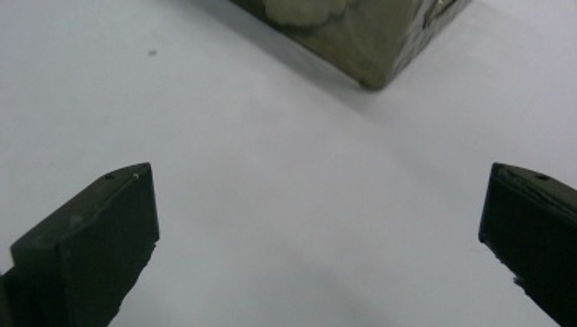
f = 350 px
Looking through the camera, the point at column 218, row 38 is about 9.6 inches away.
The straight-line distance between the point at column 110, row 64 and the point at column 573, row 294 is 10.0 inches.
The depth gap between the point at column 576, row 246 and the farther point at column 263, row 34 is 7.1 inches.
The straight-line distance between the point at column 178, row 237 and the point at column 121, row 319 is 1.7 inches.
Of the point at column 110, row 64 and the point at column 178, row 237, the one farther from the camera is the point at column 110, row 64.
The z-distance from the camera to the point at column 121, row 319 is 6.1 inches.
